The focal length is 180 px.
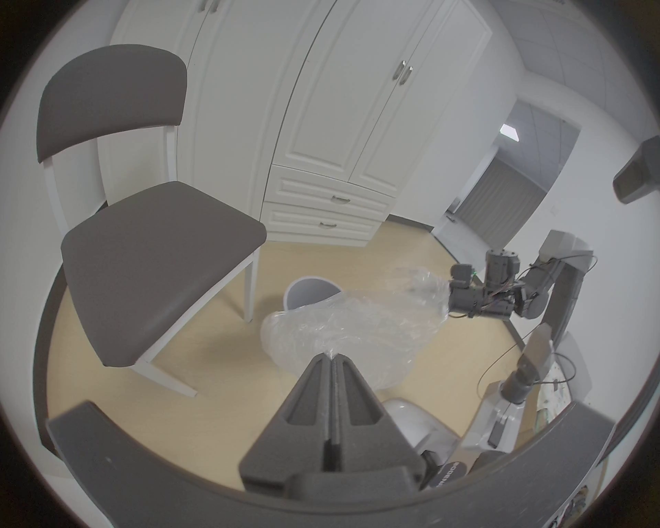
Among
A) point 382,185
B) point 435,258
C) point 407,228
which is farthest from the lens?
point 407,228

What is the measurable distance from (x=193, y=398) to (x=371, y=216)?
4.030 feet

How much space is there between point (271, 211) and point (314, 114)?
1.607ft

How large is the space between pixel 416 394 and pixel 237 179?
1248 millimetres

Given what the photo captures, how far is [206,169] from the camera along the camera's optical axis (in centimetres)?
58.9

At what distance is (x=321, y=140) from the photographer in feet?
2.199

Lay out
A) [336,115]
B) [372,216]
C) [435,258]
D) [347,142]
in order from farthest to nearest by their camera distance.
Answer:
[435,258] > [372,216] > [347,142] > [336,115]

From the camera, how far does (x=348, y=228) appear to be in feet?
3.690

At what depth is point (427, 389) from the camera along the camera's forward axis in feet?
2.237

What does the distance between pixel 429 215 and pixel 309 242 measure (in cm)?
185.8

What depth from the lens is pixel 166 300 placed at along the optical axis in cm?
19.0

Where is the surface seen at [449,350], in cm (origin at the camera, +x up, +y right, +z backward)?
(-53.1, 74.7, -91.1)

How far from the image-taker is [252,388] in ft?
1.579

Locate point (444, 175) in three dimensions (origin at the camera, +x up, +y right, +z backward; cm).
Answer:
(102.6, 132.6, -167.6)

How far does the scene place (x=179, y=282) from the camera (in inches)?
8.50

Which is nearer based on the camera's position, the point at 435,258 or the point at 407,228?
the point at 435,258

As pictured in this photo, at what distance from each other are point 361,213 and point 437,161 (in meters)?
1.284

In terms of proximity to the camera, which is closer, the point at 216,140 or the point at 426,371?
the point at 216,140

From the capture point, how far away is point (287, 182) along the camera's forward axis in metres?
0.766

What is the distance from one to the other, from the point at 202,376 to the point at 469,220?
285.49 inches

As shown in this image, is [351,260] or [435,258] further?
[435,258]

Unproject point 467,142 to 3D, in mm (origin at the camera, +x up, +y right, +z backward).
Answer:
(1338, 1512, -1385)

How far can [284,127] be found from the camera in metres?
0.583
